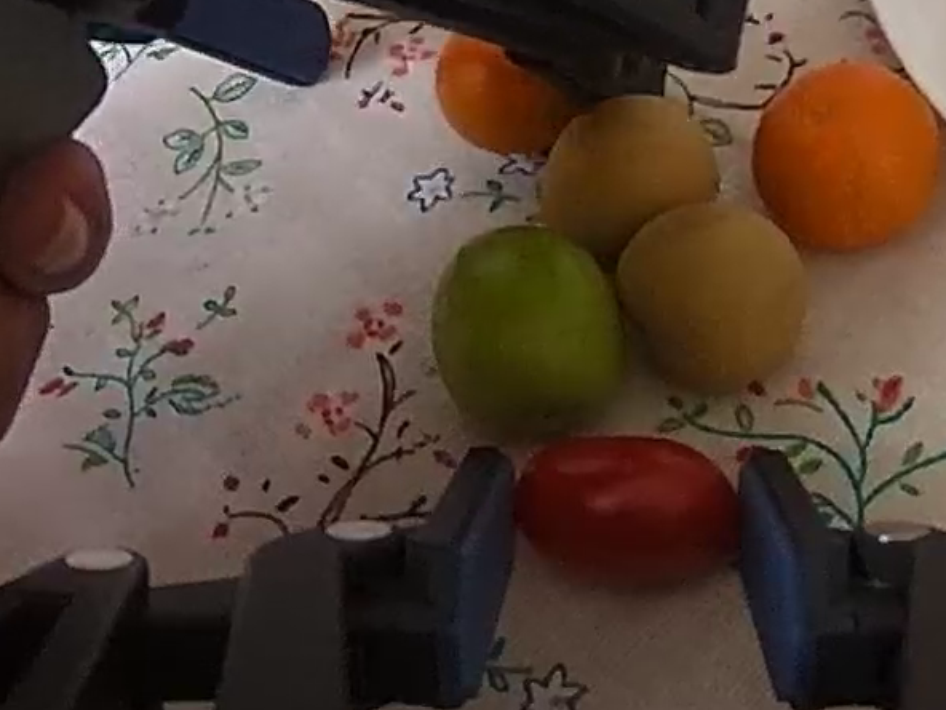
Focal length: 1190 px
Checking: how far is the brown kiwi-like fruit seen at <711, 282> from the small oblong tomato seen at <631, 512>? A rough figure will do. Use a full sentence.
From the brown kiwi-like fruit seen at <711, 282> to the small oblong tomato seen at <631, 512> it is 0.05 meters.
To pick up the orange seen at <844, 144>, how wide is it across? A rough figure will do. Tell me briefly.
Measured across, the orange seen at <844, 144> comes to 0.03 meters.
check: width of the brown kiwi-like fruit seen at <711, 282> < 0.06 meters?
Yes.
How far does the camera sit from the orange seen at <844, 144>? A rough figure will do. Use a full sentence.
The orange seen at <844, 144> appears at a camera distance of 0.19 meters.
